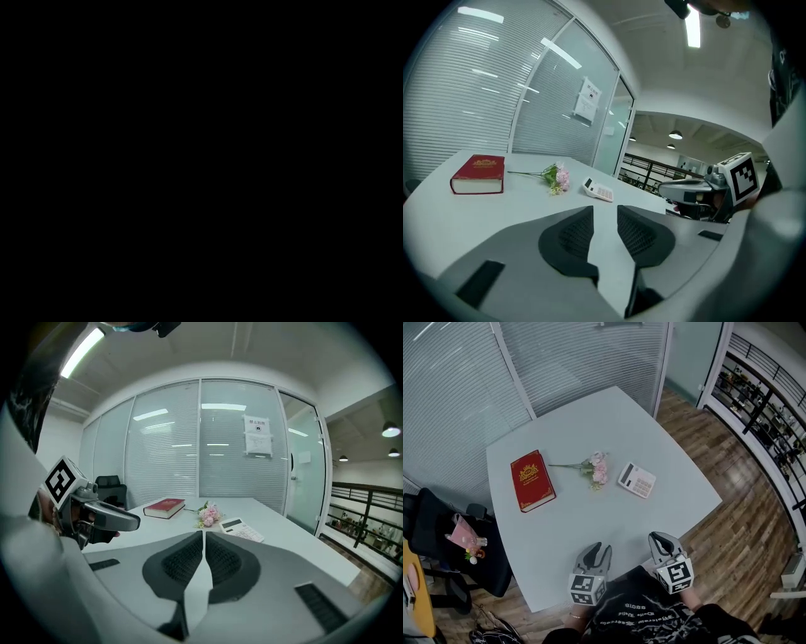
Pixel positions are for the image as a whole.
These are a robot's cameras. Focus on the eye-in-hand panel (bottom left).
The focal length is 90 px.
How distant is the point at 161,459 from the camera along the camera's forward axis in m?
1.12

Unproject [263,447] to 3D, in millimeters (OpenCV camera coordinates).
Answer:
(710, -453, 985)

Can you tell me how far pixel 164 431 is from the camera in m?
1.09

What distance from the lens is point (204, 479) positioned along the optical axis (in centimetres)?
110.0

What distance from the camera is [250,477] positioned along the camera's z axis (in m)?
1.05

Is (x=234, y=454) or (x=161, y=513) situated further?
(x=234, y=454)

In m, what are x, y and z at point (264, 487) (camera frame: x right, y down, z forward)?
(0.738, 0.036, 1.043)

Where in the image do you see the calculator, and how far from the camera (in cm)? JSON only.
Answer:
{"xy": [242, 529], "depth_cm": 34.8}

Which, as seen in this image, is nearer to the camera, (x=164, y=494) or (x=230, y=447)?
(x=230, y=447)

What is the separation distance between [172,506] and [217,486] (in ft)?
2.09

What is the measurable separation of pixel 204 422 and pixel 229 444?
40.4cm

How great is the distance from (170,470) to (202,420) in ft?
2.42

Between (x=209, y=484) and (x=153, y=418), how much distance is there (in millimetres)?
1215

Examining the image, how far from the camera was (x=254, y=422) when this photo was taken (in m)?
0.97

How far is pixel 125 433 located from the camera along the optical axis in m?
1.16

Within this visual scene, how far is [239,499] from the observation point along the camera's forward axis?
969 millimetres

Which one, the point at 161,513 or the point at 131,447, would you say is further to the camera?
the point at 131,447

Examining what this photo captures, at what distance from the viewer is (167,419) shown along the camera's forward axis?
1079 millimetres
